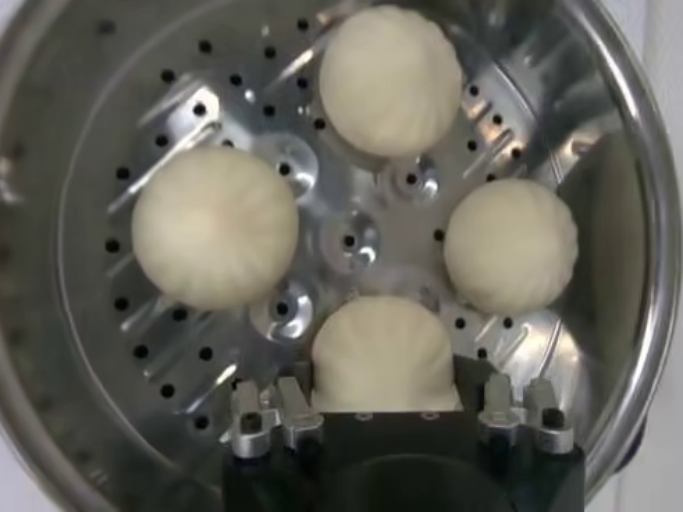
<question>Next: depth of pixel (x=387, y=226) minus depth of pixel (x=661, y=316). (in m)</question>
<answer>~0.058 m</answer>
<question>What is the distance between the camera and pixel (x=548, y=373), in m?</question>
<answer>~0.256 m</answer>
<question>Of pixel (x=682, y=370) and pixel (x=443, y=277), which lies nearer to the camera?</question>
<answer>Pixel (x=443, y=277)</answer>
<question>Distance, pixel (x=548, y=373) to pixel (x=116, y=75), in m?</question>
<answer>~0.277 m</answer>
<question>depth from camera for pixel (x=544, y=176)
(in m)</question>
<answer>~0.261 m</answer>
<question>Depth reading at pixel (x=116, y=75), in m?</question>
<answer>~0.228 m</answer>
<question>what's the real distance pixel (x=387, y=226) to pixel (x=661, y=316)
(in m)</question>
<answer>~0.140 m</answer>
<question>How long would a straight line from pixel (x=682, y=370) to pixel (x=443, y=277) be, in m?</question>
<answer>~0.357 m</answer>
